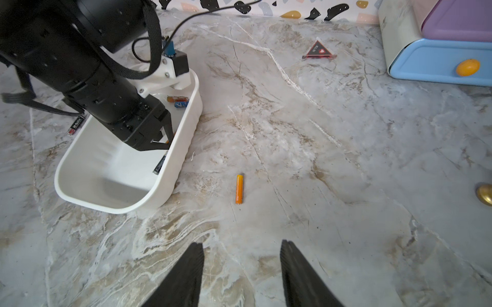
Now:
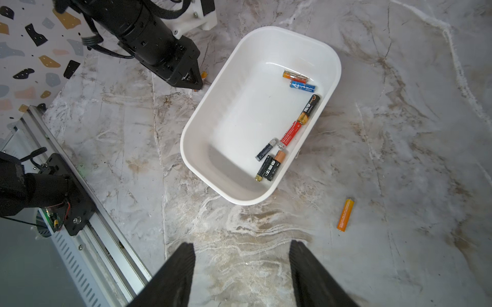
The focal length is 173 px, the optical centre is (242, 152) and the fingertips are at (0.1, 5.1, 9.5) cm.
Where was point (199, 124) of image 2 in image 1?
[82, 157]
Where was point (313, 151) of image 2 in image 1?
[204, 149]
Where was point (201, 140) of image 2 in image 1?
[90, 175]
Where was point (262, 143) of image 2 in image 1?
[158, 158]
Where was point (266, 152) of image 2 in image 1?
[162, 163]
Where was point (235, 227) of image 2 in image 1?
[142, 250]
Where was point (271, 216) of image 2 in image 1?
[178, 222]
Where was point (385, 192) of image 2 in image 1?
[263, 159]
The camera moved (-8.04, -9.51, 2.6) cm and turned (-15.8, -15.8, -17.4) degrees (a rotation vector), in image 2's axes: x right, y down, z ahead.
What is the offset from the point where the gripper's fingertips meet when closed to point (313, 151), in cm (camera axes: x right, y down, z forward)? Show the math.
Same point in image 1: (204, 149)
Lens distortion: small
Without the rotation = (204, 149) rotated by (15.8, 15.8, 17.4) degrees = (261, 96)
Parallax in y = 96 - 151 = -55 px
Pixels from centre = 96 - 152 = -56 px
Depth = (focal length * move down - pixels from centre * move ahead) / parallax = (173 * (-9.51) - (-56) * 2.6) / (-55) = (-1645.23 - (-145.6)) / (-55) = -1499.63 / (-55) = 27.3 cm
Right of the camera = (x - centre x) * depth / focal length = (313 - 242) * 27.3 / 173 = 11.2 cm
Down from the camera = (y - centre y) * depth / focal length = (151 - 152) * 27.3 / 173 = -0.2 cm
From the fingertips = (right, down, depth) - fingertips = (11.2, -0.2, 27.3) - (0.1, 5.1, 9.5) = (11.1, -5.3, 17.8) cm
Between the fingers? no
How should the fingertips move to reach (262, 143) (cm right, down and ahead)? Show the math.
Same point in image 1: (158, 158)
Lens distortion: small
Without the rotation = (158, 158) rotated by (15.8, 15.8, 17.4) degrees = (217, 94)
Parallax in y = 94 - 143 = -49 px
Pixels from centre = 94 - 152 = -58 px
Depth = (focal length * move down - pixels from centre * move ahead) / parallax = (173 * (-9.51) - (-58) * 2.6) / (-49) = (-1645.23 - (-150.8)) / (-49) = -1494.43 / (-49) = 30.5 cm
Right of the camera = (x - centre x) * depth / focal length = (262 - 242) * 30.5 / 173 = 3.5 cm
Down from the camera = (y - centre y) * depth / focal length = (143 - 152) * 30.5 / 173 = -1.6 cm
From the fingertips = (right, down, depth) - fingertips = (3.5, -1.6, 30.5) - (0.1, 5.1, 9.5) = (3.4, -6.7, 21.0) cm
Between the fingers? no
